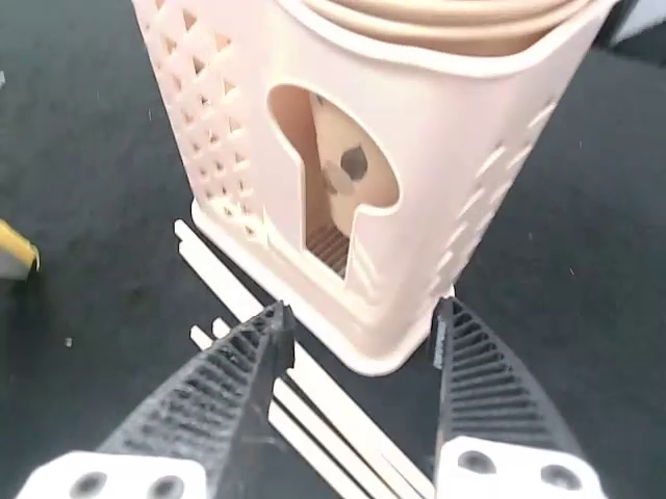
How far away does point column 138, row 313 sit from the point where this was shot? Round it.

~0.22 meters

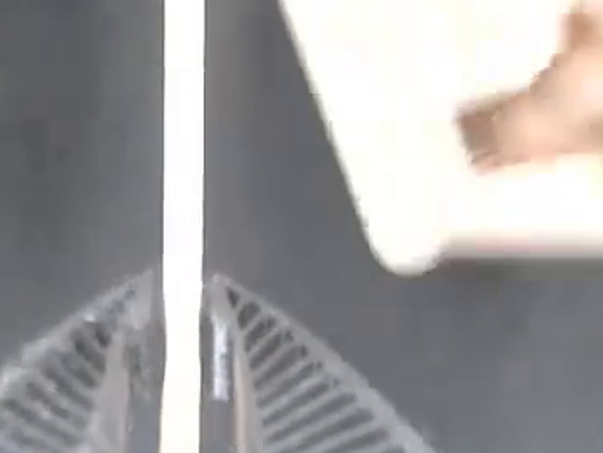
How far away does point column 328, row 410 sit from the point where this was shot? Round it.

~0.10 meters

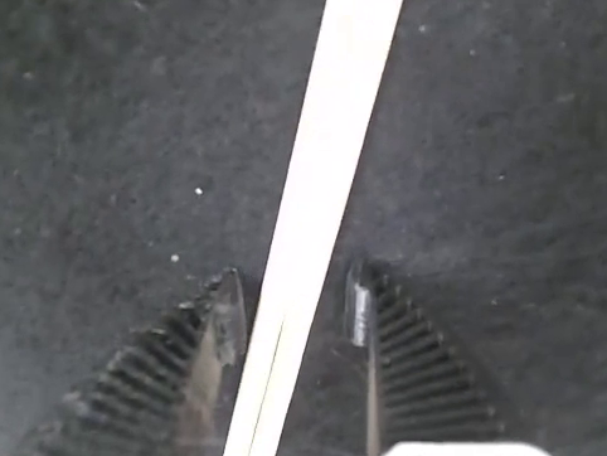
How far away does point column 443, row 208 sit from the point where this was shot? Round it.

~0.11 meters

